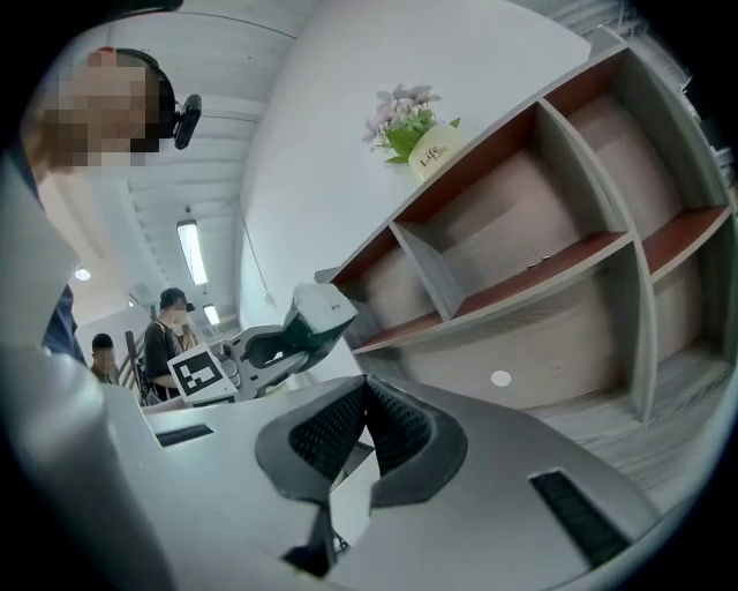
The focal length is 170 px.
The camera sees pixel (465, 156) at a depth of 19.8 centimetres.
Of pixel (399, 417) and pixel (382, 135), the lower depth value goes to pixel (399, 417).
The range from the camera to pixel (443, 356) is 46.0 centimetres.
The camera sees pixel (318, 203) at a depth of 63.7 centimetres.
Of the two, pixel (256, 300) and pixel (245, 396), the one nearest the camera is pixel (245, 396).
